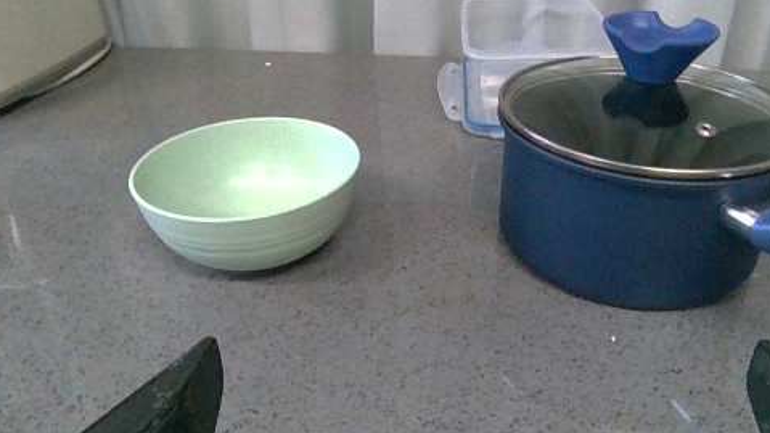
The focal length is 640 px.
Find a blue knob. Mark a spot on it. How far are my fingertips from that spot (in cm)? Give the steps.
Where the fingertips would meet: at (470, 356), depth ≈ 10.0 cm
Blue knob: at (656, 52), depth ≈ 33.6 cm
Ahead = object depth − fingertip depth = 33.6 − 10.0 = 23.6 cm
Right of the fingertips ≈ 11.7 cm
Down from the fingertips ≈ -10.7 cm
Total distance = √(ahead² + right² + down²) = √(23.6² + 11.7² + (-10.7)²) = 28.4 cm
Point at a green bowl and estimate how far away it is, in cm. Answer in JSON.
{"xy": [243, 195], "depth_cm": 44.2}
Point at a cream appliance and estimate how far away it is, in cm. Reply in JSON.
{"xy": [4, 4], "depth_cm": 58.9}
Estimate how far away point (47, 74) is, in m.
0.656
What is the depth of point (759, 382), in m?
0.098
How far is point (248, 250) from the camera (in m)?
0.350
